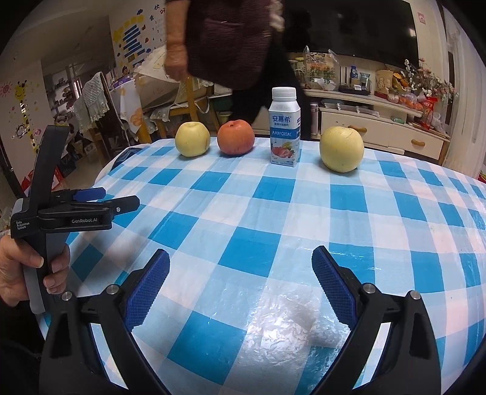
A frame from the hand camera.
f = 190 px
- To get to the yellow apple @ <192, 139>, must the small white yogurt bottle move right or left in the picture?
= left
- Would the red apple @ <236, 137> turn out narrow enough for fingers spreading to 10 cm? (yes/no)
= yes
